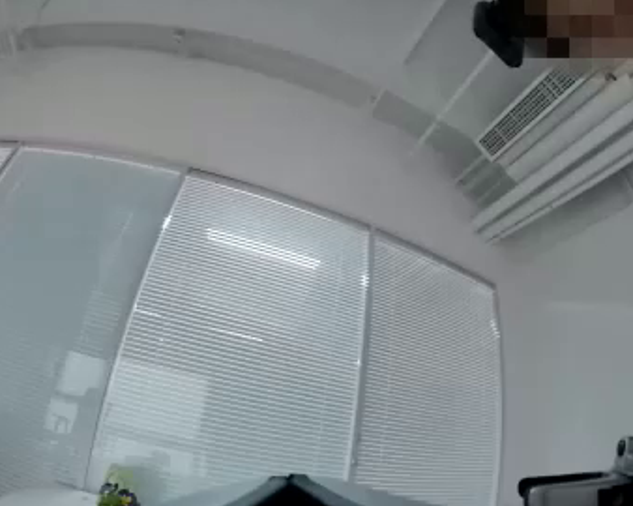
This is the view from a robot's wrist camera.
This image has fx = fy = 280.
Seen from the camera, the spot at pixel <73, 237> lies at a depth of 39 in.
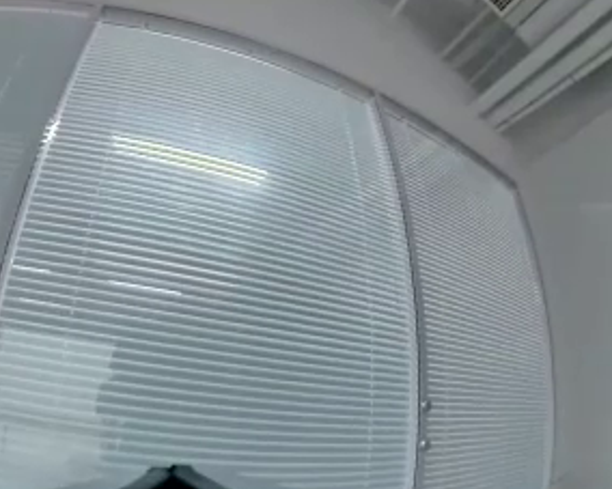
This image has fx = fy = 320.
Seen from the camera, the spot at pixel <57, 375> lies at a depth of 16 in.
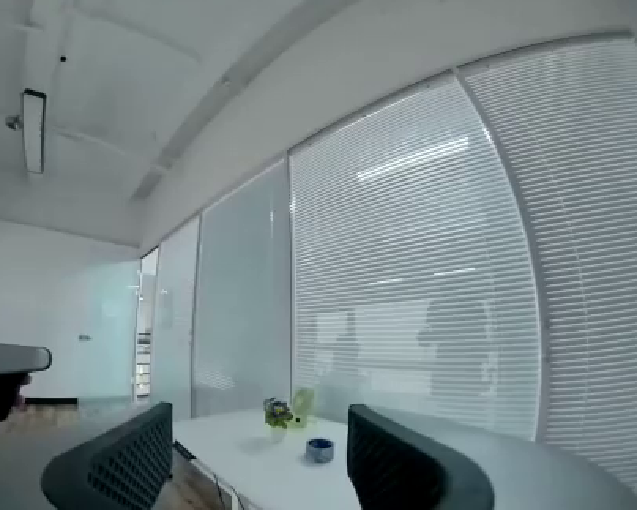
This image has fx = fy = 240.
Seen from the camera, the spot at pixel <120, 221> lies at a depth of 104 in.
